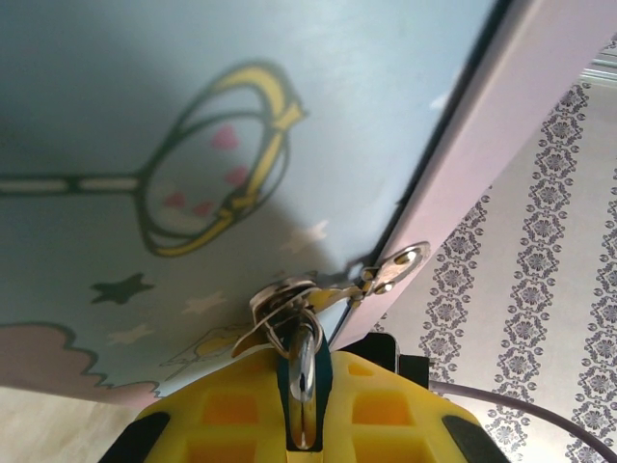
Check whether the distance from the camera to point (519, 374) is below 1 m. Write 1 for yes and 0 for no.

1

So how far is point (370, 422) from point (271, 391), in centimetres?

Approximately 1.9 cm.

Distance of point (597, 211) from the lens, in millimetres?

Maybe 651 mm.

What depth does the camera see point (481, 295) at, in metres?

It's 0.654 m away.

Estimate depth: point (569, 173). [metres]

Maybe 0.660 m.

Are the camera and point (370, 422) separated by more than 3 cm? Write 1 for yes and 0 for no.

1

